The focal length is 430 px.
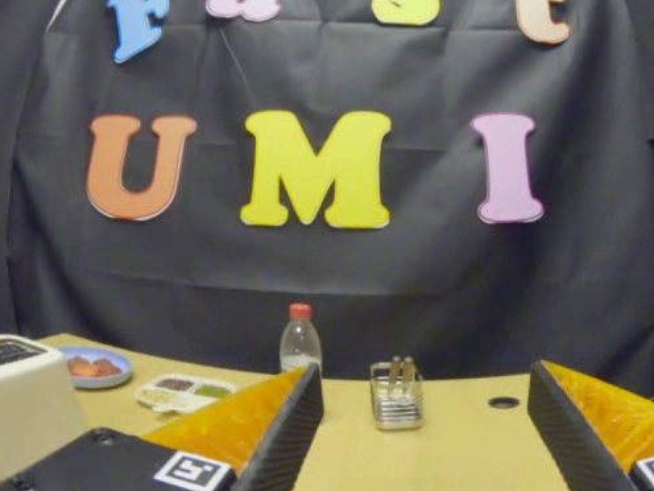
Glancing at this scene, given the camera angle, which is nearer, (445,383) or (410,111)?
(445,383)

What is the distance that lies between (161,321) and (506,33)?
1.282m

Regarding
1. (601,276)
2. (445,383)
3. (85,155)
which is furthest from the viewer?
(85,155)

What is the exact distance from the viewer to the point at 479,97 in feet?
3.212

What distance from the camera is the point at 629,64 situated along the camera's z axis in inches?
34.20

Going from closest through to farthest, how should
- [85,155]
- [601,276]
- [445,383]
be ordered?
[445,383] < [601,276] < [85,155]

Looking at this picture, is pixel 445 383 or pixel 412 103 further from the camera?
pixel 412 103

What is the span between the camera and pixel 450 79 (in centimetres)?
99.6

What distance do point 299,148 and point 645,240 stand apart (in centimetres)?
93.2

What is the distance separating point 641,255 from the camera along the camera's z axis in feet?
2.855

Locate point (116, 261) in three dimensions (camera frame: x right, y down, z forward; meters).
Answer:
(-0.568, 0.074, 1.032)

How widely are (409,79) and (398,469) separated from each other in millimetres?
993

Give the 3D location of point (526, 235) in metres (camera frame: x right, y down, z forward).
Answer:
(0.486, -0.018, 0.965)

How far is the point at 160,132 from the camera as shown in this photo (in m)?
1.053

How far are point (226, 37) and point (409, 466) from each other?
1.192 metres

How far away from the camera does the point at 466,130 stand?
3.231 feet

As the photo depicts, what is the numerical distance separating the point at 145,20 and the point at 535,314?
1463mm

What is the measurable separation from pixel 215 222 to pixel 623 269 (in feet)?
3.399

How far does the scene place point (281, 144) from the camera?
1032mm

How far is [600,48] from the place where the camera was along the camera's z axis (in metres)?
0.897

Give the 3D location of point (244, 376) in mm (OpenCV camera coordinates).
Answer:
(-187, 318, 850)

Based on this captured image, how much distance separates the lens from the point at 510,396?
26.16 inches

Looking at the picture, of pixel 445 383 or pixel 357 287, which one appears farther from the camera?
pixel 357 287
